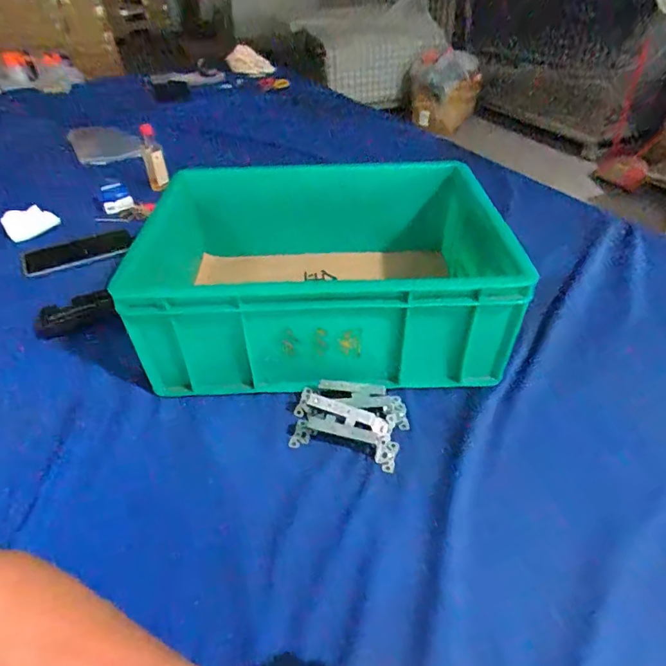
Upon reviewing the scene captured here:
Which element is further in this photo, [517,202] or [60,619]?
[517,202]

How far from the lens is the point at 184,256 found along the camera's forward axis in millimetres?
694

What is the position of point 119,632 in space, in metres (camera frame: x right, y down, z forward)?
(-0.134, 0.188, 0.287)

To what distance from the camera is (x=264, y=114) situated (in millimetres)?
952

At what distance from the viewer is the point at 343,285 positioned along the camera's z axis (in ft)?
1.366

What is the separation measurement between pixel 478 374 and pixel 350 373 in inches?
5.57

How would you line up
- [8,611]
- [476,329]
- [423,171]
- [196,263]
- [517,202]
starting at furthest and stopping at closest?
1. [517,202]
2. [196,263]
3. [423,171]
4. [476,329]
5. [8,611]

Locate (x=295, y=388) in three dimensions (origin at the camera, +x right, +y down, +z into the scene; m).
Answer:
(-0.041, 0.061, 0.503)

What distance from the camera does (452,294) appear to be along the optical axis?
427 millimetres

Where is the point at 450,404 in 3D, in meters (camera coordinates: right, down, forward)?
(0.128, 0.078, 0.500)

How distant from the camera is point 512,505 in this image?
0.421 metres

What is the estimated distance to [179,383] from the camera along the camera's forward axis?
0.499m

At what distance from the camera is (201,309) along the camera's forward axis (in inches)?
16.66

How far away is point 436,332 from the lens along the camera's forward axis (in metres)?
0.460

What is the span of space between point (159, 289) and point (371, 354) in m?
0.215

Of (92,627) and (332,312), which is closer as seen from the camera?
(92,627)

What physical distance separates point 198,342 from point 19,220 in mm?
523

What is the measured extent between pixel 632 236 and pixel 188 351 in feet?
2.208

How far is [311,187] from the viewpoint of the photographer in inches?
24.84

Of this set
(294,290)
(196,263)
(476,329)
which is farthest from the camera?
(196,263)

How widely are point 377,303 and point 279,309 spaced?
0.091 m

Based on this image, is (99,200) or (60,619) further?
(99,200)

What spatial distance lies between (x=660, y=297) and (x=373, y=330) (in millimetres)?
433
